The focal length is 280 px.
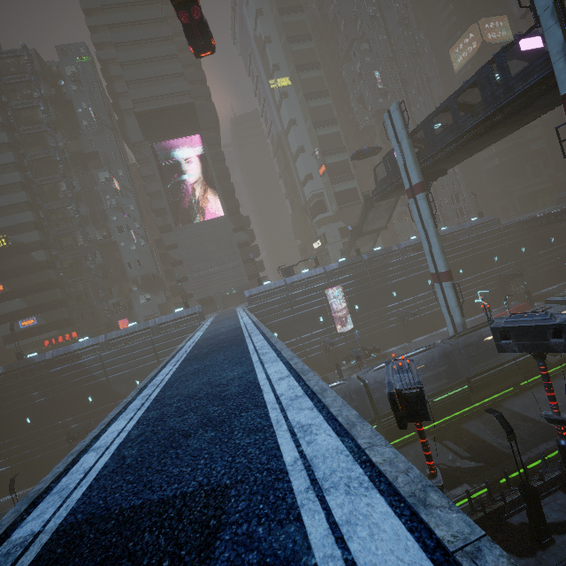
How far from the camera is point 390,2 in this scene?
59.0 m

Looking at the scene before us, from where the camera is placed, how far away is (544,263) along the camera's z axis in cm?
4606

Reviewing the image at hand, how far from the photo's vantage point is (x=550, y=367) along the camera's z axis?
25234mm

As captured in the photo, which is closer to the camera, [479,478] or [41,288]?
[479,478]

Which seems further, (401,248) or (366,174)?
(366,174)

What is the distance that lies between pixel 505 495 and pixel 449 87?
90260 mm

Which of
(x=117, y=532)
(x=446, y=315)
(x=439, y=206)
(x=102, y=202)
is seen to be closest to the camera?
(x=117, y=532)

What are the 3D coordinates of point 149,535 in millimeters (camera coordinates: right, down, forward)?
(-1326, 2499, 2801)

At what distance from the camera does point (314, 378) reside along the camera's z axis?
548 cm

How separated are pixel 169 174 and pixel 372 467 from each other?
72936 mm

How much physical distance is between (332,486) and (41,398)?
42725mm

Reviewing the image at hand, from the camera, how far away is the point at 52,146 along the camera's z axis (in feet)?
149

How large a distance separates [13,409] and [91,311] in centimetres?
1655

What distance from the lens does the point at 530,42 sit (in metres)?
19.1

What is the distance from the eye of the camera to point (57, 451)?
32594 millimetres

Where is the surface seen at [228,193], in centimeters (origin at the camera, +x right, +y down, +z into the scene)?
(-997, -1645, 5188)

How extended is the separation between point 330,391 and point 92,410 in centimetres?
3936

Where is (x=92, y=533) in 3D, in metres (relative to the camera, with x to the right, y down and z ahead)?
(-2.07, 2.73, 3.08)

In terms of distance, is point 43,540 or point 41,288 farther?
point 41,288

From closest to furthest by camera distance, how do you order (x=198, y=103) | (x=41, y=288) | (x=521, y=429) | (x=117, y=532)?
(x=117, y=532)
(x=521, y=429)
(x=41, y=288)
(x=198, y=103)

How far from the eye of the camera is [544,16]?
15.2 metres

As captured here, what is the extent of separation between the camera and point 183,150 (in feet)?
206

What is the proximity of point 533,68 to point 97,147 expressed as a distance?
2164 inches
